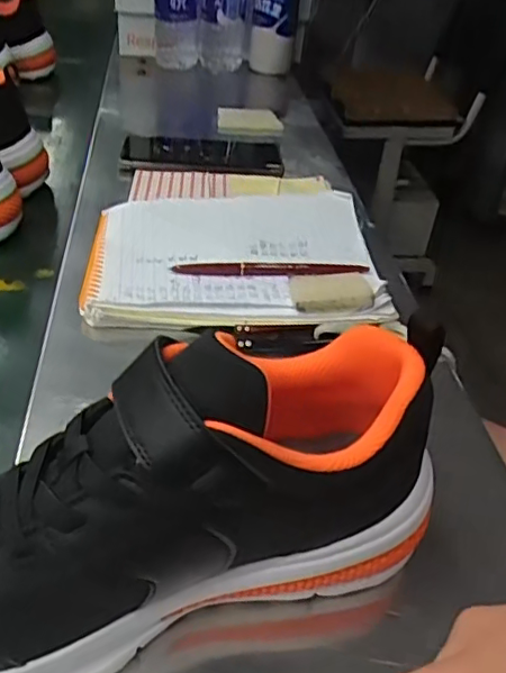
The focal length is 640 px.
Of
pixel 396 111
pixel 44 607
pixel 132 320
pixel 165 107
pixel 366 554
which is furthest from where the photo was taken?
pixel 396 111

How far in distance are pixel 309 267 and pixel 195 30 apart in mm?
583

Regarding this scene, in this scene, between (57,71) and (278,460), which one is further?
(57,71)

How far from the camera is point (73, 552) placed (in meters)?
0.198

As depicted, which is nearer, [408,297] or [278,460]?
[278,460]

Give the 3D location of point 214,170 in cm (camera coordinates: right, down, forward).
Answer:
(-3.8, -15.6, 63.3)

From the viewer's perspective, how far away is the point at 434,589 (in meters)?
0.290

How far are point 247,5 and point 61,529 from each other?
34.18 inches

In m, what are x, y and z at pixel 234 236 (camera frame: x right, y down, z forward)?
(-0.015, -0.076, 0.512)

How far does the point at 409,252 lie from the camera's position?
6.721 ft

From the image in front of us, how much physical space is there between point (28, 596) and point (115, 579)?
0.092 ft

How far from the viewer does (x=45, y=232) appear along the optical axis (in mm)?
665

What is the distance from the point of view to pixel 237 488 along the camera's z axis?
202 mm

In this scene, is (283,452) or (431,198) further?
(431,198)

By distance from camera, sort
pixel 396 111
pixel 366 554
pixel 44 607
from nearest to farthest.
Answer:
pixel 44 607, pixel 366 554, pixel 396 111

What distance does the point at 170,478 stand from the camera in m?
0.197

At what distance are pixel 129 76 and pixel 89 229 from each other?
1.641ft

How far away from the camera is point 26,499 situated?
0.701ft

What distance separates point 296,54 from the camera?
1.000m

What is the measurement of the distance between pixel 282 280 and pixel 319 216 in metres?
0.080

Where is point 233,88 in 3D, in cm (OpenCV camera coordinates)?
(-3.0, -35.3, 97.7)

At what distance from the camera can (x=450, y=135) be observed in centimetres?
202.9
